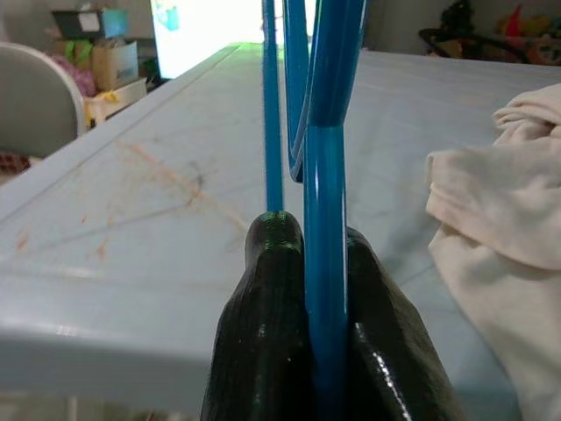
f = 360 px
[request] How far apart, point to point, are the spot at (430, 65) and the blue bar at pixel (326, 262) in cm?
[reply] roughly 79.2 cm
[request] Pick the nearer of the spot at (169, 301) and the blue bar at pixel (326, 262).
[reply] the blue bar at pixel (326, 262)
[request] How far is the spot at (115, 237) from where the picture was taken in cm?
[reply] roughly 19.9 cm
[request] The spot at (185, 153) and the spot at (382, 135): how much farther off is the second one in cm?
[reply] roughly 6.1 cm
[request] By what amount is the spot at (430, 65) deeper than the spot at (532, 238) in cm?
[reply] roughly 56.5 cm
[request] From the camera, how far is the spot at (147, 265) in cm?
[reply] roughly 18.1 cm
[request] I'd like to know the distance between the spot at (532, 238) and the spot at (382, 135). [cm]
[reply] roughly 22.2 cm
